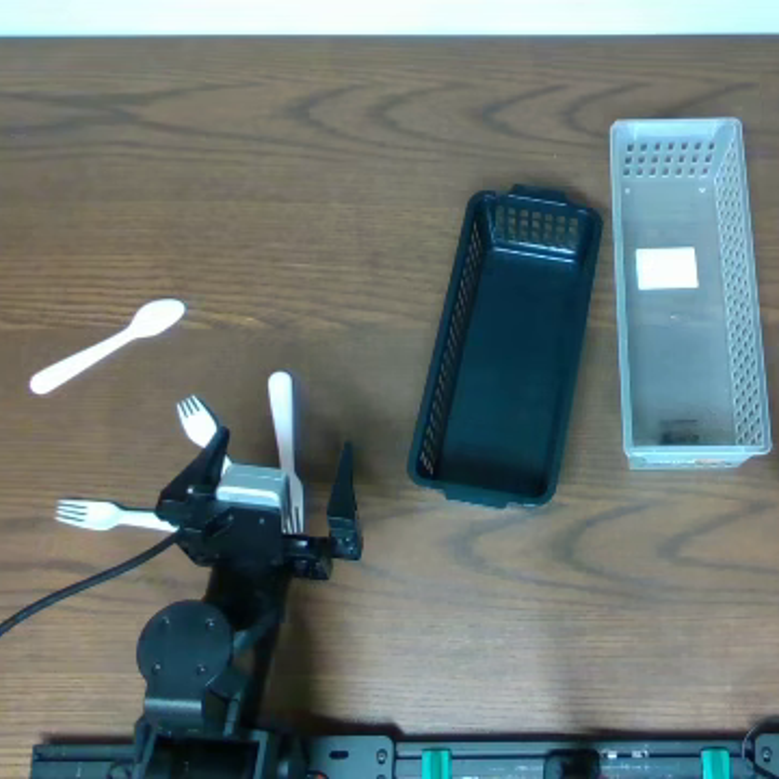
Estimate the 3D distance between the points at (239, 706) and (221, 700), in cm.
3.9
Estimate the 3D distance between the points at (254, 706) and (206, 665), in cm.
9.0
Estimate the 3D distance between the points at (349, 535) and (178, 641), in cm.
15.4
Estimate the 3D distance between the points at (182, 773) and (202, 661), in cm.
9.5
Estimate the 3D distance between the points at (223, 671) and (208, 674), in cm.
0.9
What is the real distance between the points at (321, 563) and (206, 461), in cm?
11.7
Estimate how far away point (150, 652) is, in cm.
58.6
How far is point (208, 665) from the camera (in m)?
0.583
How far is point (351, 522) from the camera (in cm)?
69.6
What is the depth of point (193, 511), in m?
0.688
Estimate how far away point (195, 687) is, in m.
0.577
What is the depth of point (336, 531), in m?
0.707
